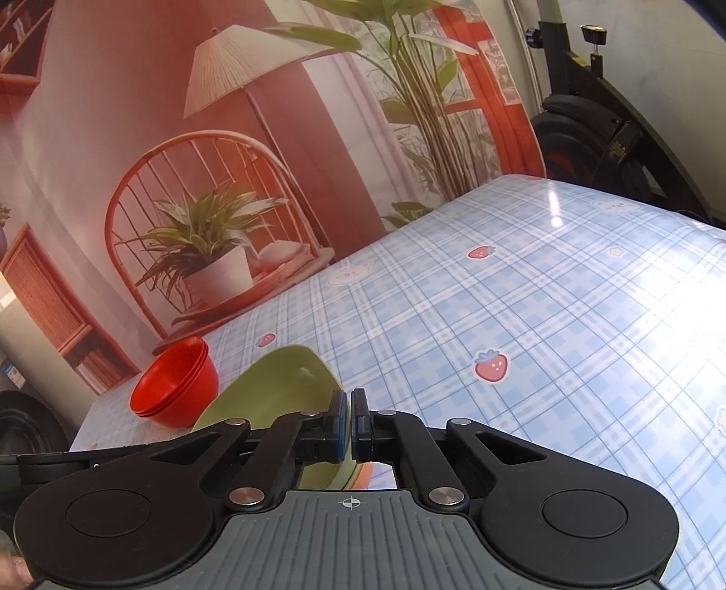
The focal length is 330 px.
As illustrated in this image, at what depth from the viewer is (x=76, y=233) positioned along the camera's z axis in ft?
1.718

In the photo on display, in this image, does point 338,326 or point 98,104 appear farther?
point 98,104

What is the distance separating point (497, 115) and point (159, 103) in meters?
0.641

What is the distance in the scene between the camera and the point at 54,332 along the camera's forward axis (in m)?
0.609

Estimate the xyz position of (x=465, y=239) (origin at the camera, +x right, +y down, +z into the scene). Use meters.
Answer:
(0.140, -0.092, 0.379)

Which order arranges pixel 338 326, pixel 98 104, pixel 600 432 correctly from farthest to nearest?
1. pixel 98 104
2. pixel 338 326
3. pixel 600 432

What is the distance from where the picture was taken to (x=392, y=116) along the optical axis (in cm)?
54.4

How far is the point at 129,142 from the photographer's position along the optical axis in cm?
46.8

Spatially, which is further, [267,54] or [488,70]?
[488,70]

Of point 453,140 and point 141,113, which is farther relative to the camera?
point 453,140

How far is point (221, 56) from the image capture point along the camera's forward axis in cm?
42.8

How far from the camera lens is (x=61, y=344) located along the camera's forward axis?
0.629 m

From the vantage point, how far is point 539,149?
576 millimetres

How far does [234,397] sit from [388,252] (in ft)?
0.941

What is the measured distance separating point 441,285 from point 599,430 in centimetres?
21.3

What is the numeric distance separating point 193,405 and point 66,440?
132.4 cm

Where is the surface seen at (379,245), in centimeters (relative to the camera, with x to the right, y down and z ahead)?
(4.7, -10.3, 48.6)

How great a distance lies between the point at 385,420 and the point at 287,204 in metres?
0.569

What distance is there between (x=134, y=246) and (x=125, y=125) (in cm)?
24.3

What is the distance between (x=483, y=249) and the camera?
343mm

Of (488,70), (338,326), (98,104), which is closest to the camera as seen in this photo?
(338,326)

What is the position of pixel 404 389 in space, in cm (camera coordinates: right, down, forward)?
(4.4, 5.5, 25.0)

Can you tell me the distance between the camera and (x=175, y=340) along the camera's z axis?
2.294 feet
